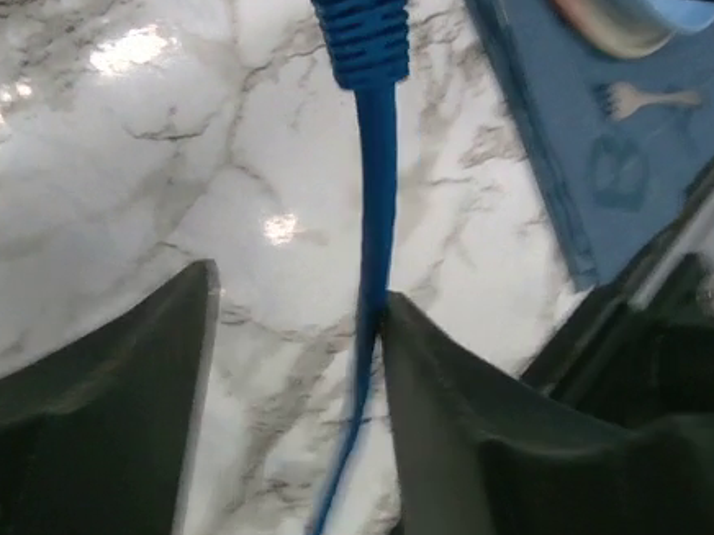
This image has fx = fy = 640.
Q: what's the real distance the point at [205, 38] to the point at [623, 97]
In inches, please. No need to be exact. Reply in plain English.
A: A straight line from the point at [205, 38] to the point at [623, 97] would be 11 inches long.
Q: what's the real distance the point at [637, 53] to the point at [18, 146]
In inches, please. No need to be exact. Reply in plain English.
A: A straight line from the point at [637, 53] to the point at [18, 146] would be 15 inches long.
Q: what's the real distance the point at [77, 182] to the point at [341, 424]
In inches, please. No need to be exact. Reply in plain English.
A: A straight line from the point at [77, 182] to the point at [341, 424] would be 6 inches long.
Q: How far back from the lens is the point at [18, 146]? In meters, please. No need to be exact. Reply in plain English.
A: The point at [18, 146] has a depth from the camera of 0.19 meters.
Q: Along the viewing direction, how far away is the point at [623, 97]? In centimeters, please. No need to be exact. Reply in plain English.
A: Along the camera's viewing axis, the point at [623, 97] is 41 centimeters out.
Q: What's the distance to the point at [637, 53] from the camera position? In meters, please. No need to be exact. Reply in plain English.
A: The point at [637, 53] lies at roughly 0.41 meters from the camera.
